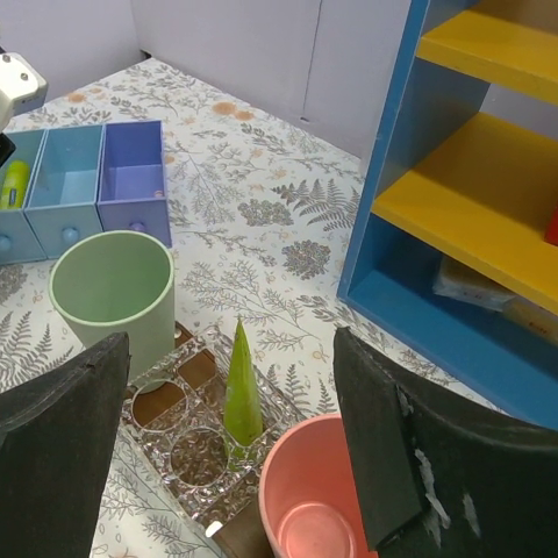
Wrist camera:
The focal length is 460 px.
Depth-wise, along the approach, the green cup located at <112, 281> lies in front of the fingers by sixteen centimetres.
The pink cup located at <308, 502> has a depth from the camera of thirty-four centimetres.
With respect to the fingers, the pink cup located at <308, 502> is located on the right.
